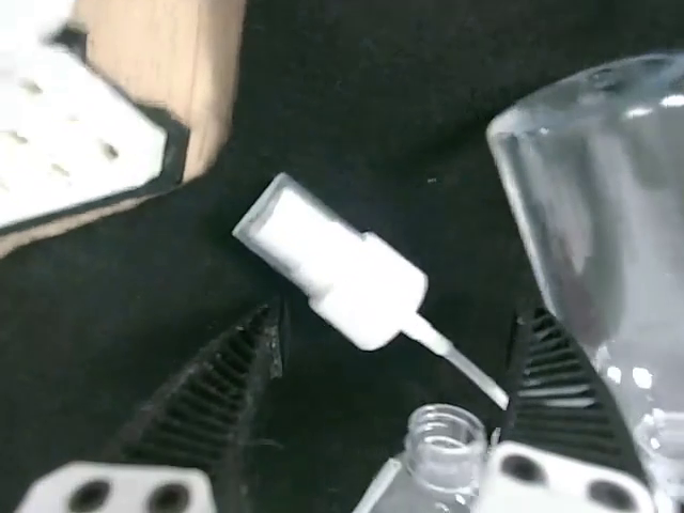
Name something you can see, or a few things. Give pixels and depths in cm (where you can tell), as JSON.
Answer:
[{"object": "box wall", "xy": [159, 52], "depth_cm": 10.8}, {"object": "big bottle", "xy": [599, 234]}]

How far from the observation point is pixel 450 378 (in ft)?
0.466

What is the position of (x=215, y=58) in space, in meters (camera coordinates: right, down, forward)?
(-0.027, -0.043, 0.110)

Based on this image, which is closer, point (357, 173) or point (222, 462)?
point (222, 462)

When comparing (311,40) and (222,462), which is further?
(311,40)

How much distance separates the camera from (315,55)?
4.39 inches

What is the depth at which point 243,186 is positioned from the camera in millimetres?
119

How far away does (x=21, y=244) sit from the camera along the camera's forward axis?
0.386 ft

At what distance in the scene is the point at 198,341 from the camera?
0.130 metres

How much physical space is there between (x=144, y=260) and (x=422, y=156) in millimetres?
74

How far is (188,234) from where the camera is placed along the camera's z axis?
121 millimetres

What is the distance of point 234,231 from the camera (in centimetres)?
11.4

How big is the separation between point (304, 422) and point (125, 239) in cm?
7.1

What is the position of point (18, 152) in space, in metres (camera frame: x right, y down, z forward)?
(-0.065, -0.020, 0.099)

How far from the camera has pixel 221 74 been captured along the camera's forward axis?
0.365 ft

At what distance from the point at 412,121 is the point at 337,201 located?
27 mm

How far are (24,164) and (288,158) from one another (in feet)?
0.183
